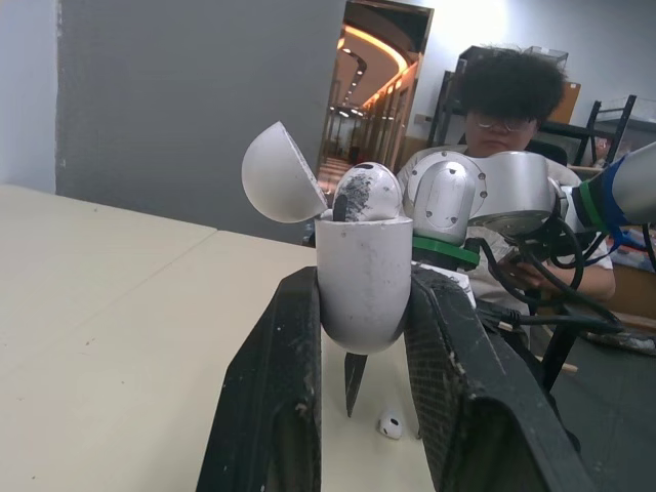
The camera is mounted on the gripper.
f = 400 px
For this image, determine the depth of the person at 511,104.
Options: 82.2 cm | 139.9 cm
82.2 cm
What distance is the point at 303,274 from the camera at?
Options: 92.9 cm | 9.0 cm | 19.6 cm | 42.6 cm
9.0 cm
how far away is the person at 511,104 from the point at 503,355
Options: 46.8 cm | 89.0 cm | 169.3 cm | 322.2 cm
89.0 cm
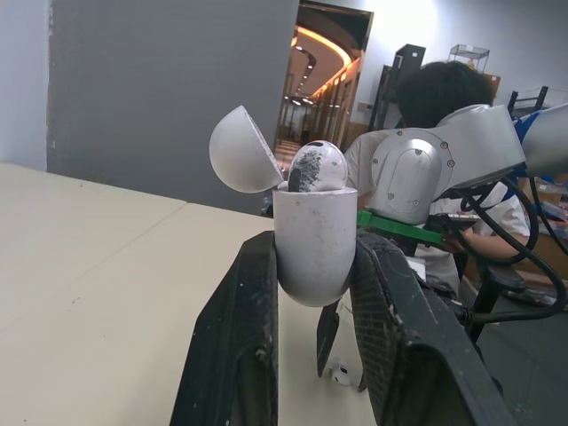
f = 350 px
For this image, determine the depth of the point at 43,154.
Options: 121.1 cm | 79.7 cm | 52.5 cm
79.7 cm
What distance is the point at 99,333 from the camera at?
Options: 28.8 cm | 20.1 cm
28.8 cm
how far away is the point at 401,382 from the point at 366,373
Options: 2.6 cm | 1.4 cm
1.4 cm
